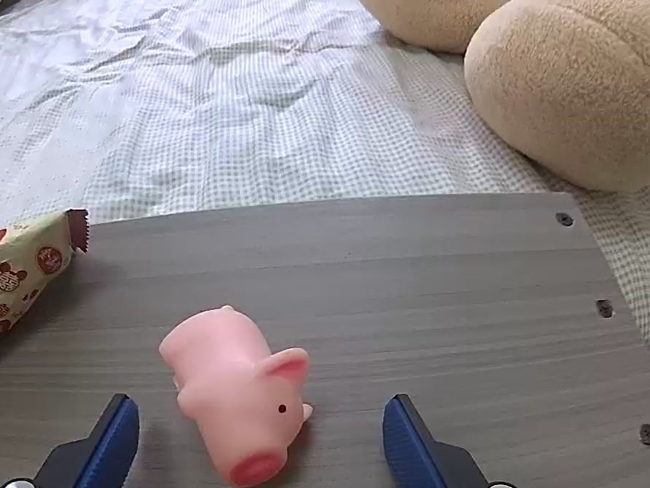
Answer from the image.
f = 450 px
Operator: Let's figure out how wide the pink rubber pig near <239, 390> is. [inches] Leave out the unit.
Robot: 1.2
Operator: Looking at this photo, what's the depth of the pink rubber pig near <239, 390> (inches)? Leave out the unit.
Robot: 4.0
